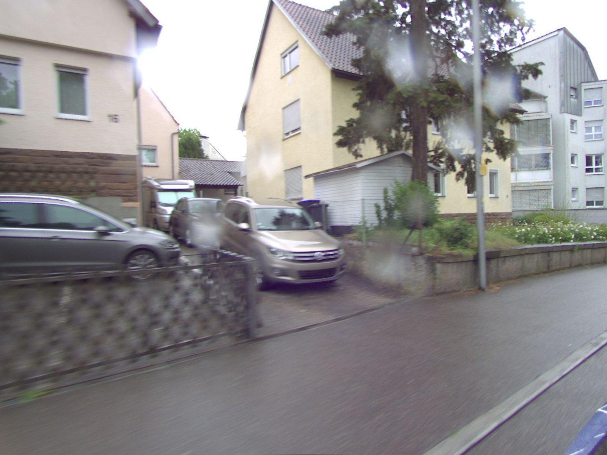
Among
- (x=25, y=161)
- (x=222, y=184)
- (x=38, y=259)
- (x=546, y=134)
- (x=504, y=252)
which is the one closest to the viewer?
(x=38, y=259)

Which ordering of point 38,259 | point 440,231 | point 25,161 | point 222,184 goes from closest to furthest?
point 38,259 < point 440,231 < point 25,161 < point 222,184

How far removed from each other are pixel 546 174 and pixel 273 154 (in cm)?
2312

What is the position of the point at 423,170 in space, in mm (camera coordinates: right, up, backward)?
(3284, 1517, -10244)

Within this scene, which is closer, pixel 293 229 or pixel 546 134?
pixel 293 229

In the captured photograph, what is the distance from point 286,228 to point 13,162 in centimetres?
754

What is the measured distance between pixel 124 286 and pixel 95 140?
558 cm

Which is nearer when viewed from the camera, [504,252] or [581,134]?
[504,252]

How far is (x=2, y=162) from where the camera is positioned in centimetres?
960

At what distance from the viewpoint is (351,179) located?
34.2ft

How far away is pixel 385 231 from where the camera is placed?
888 centimetres

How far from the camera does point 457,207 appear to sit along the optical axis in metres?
18.6

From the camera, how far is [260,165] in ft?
66.9

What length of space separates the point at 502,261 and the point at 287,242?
5.24 meters

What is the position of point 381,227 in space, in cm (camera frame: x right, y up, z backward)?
(209, 1, -1010)

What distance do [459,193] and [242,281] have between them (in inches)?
566

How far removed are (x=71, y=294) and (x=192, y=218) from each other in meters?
5.83

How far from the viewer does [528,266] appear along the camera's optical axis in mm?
9589

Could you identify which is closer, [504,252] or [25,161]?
[504,252]

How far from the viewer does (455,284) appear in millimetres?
7412

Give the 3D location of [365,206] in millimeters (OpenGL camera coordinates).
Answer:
(1685, 548, -10159)

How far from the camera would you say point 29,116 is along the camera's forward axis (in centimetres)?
991

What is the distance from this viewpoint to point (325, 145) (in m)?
15.0
